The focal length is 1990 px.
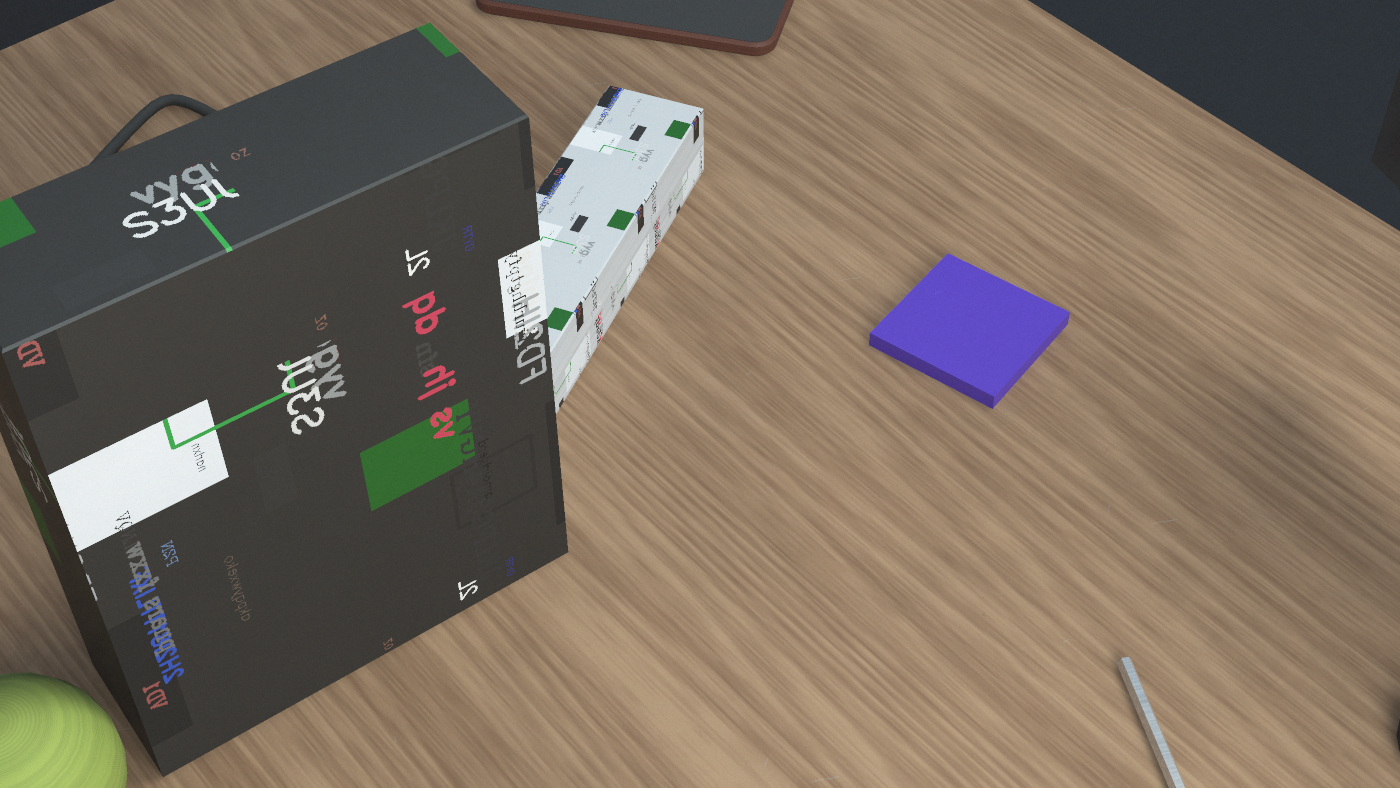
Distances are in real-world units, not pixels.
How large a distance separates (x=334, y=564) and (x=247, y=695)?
59 mm

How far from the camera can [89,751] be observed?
640mm

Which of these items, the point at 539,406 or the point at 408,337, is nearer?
the point at 408,337

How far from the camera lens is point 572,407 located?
80.9cm

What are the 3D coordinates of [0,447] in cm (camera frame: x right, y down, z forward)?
(-28.0, 2.1, 79.7)

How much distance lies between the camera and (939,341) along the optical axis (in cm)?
82.3

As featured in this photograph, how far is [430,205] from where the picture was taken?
0.600 metres

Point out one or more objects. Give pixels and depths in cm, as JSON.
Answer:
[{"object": "tile", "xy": [969, 330], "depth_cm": 82.7}]

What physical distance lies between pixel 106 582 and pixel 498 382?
14.2 centimetres

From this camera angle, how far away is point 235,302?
1.890 ft

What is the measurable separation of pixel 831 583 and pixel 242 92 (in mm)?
398

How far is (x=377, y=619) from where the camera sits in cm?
71.1

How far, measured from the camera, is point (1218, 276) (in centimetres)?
85.9

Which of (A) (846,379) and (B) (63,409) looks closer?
(B) (63,409)

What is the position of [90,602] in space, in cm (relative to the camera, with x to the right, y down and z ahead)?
(-19.4, 6.6, 63.3)

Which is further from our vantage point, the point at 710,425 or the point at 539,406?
the point at 710,425

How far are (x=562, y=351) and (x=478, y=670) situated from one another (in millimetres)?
139

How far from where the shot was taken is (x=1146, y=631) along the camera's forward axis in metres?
0.731
